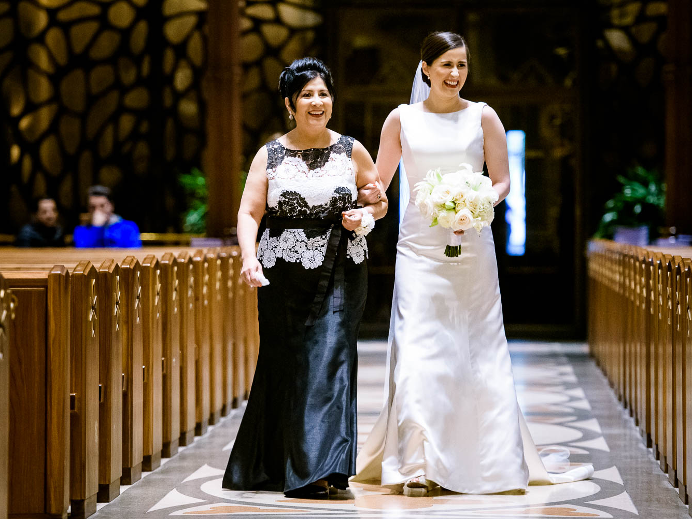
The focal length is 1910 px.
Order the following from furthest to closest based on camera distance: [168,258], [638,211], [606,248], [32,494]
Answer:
1. [638,211]
2. [606,248]
3. [168,258]
4. [32,494]

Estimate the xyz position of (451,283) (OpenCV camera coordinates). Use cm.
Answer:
(43, 10, 773)

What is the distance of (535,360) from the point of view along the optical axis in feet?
57.7

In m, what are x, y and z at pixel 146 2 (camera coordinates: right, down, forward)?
(-2.25, -2.90, 21.55)

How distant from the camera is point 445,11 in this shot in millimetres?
21193

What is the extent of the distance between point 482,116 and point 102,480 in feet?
6.91

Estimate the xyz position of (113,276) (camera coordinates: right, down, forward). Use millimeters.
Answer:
(-940, 67, 7723)

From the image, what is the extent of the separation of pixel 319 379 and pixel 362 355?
35.7 feet

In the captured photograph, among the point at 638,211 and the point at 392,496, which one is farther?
the point at 638,211

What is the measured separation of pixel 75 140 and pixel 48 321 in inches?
587

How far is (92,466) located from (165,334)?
2.47m

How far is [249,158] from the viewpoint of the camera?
2115cm

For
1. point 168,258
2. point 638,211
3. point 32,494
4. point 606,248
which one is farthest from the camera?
point 638,211

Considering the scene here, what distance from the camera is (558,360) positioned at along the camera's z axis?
1764 cm

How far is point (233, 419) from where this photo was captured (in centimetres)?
1183

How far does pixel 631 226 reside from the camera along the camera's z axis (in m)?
19.4

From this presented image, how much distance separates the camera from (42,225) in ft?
57.4

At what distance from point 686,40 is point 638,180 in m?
2.96

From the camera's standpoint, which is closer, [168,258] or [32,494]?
[32,494]

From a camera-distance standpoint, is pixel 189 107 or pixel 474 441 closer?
pixel 474 441

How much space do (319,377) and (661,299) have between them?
2339 millimetres

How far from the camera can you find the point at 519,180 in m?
21.2

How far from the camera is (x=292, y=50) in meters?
21.5
